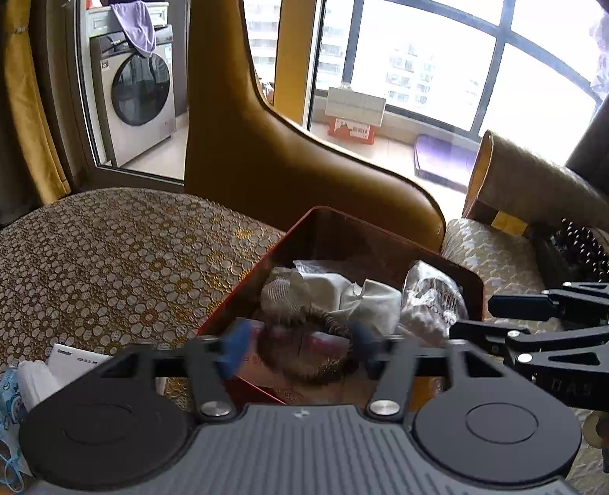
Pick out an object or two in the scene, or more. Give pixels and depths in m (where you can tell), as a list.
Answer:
- red tin box [327, 216]: 0.277 m
- brown hair scrunchie [304, 349]: 0.179 m
- patterned tablecloth [112, 260]: 0.282 m
- blue face mask [12, 395]

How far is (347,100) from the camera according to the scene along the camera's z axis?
1.83m

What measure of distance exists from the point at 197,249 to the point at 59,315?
18.2 cm

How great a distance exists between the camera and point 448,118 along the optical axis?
6.332 ft

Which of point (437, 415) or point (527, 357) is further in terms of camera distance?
point (527, 357)

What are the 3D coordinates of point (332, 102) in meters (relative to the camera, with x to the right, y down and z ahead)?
(0.202, -1.028, 1.863)

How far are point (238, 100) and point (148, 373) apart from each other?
59.8 centimetres

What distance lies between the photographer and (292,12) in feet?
1.86

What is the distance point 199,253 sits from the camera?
12.02 inches

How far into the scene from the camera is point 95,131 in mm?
1084

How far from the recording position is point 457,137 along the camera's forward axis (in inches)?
76.81

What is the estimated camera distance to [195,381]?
68 mm

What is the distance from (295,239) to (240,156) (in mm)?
404

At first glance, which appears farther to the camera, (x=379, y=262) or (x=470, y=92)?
(x=470, y=92)

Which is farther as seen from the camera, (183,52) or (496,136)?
(183,52)

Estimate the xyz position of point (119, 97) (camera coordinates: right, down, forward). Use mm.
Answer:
(-1022, -841, 1196)

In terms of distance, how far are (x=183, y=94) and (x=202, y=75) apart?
1.65 metres

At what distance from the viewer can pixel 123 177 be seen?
1.11 m
